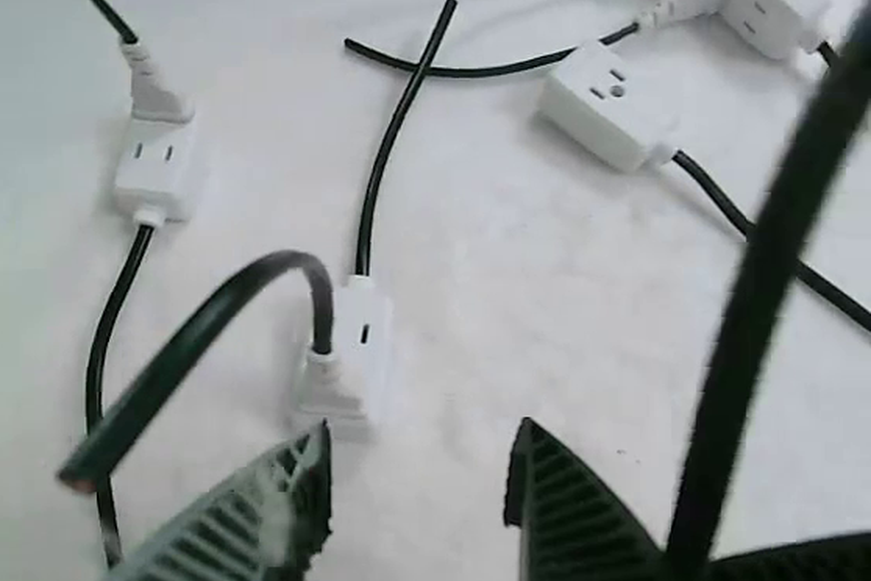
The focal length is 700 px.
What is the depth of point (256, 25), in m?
0.325
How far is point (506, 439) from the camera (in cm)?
24.0
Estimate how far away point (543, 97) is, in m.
0.282
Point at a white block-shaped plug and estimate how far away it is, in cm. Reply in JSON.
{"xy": [609, 106], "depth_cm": 27.1}
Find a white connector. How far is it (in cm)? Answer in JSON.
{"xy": [161, 167], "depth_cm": 26.9}
